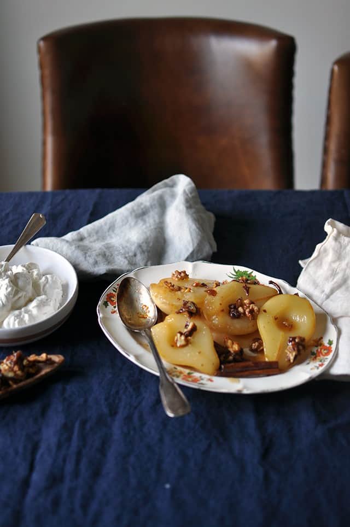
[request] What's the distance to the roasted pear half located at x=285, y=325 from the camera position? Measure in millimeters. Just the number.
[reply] 1126
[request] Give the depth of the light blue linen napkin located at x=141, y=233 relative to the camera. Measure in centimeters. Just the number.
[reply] 136.3
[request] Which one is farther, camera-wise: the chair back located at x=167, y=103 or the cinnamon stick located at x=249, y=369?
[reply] chair back
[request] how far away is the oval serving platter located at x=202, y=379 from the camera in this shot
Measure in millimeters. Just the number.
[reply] 1053
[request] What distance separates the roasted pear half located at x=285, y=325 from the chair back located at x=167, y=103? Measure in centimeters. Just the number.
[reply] 81.8
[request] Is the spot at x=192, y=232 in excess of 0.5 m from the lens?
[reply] Yes.
